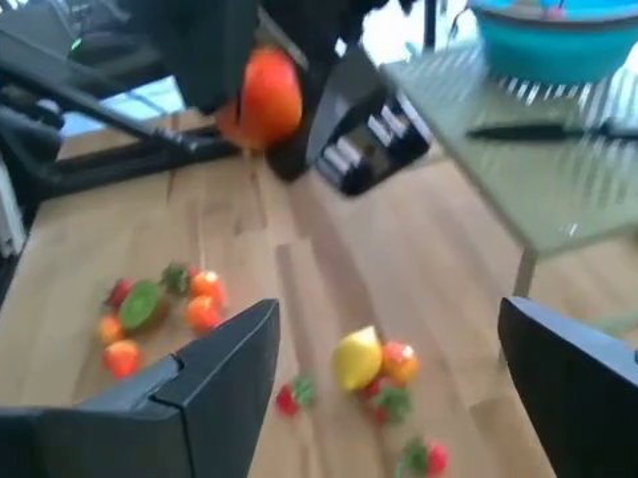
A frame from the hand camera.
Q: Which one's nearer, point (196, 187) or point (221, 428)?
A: point (221, 428)
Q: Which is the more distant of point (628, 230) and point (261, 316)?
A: point (628, 230)
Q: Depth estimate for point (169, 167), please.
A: roughly 67.3 cm
